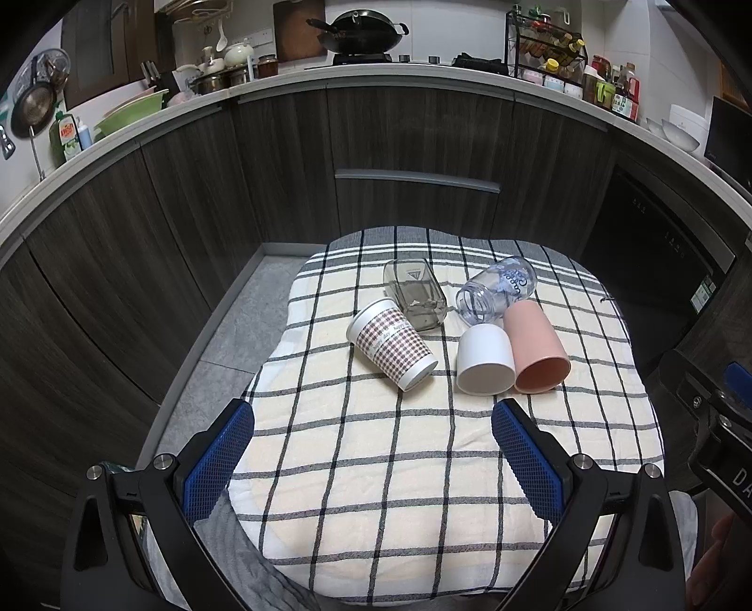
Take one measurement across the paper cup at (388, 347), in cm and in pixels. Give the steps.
True size ≈ 5.9 cm
Edges: (374, 362), (411, 325)
Size in pixels = √((411 - 374)² + (362 - 325)²) = 52 px
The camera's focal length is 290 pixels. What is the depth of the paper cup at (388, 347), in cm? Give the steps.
Distance = focal length · true size / size in pixels = 290 · 5.9 / 52 = 32.9 cm
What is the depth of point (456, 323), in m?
0.40
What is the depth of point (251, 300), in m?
1.13
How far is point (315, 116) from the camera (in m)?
0.78
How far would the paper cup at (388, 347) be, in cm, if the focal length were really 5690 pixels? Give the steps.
Distance = focal length · true size / size in pixels = 5690 · 5.9 / 52 = 645.6 cm
